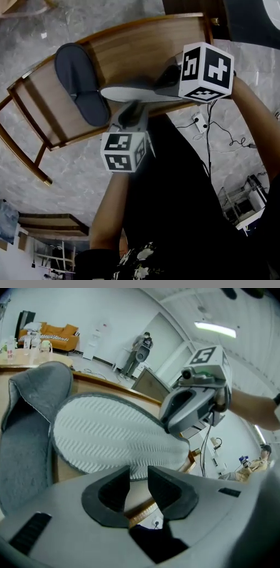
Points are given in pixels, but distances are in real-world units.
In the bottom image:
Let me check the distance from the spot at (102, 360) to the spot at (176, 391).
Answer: Somewhere around 3.1 metres.
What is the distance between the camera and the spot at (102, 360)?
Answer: Maybe 2.1 metres.
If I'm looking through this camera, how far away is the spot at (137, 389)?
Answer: About 0.6 metres.
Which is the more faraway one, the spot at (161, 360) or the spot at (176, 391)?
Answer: It would be the spot at (161, 360).
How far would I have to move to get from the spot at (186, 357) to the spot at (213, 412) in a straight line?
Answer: ~4.5 metres
